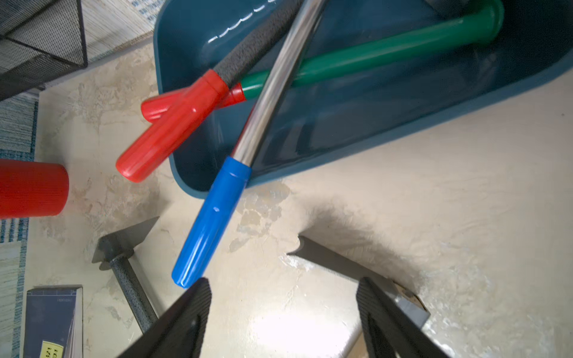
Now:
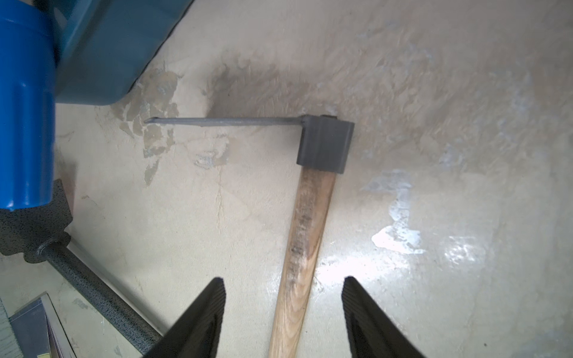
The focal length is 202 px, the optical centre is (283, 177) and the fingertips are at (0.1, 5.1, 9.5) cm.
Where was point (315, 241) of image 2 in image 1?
out of view
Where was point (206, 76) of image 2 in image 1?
[314, 204]
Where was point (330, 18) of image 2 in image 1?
[423, 220]
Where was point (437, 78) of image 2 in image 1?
[490, 299]
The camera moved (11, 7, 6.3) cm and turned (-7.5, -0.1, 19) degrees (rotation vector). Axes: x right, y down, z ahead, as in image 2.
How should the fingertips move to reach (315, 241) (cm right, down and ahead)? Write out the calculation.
In image 1: out of view, so can't triangulate
Depth ~ 14.3 cm
Right of the camera ~ 2.3 cm
Down from the camera ~ 4.3 cm
From the fingertips = (right, down, depth) - fingertips = (2.3, 4.3, 14.3) - (0.1, 5.1, 9.5) = (2.2, -0.8, 4.8) cm
Would closing now pinch that exact spot? no
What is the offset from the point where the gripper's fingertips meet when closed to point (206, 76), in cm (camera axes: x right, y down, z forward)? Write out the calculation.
In image 1: (314, 204)
Lens distortion: small
Corrected for the turn = (314, 204) rotated by (7.5, 0.1, -19) degrees = (317, 166)
Disparity in x = 317 - 206 = 111 px
Pixels from centre = 317 - 283 = 34 px
Depth = (focal length * move right - pixels from centre * move ahead) / disparity = (202 * 11 - 34 * 6.3) / 111 = (2222 - 214.2) / 111 = 2007.8 / 111 = 18.1 cm
Right of the camera ~ -6.9 cm
Down from the camera ~ -8.4 cm
From the fingertips = (right, down, depth) - fingertips = (-6.9, -8.4, 18.1) - (0.1, 5.1, 9.5) = (-7.0, -13.5, 8.6) cm
Would closing now pinch that exact spot? no
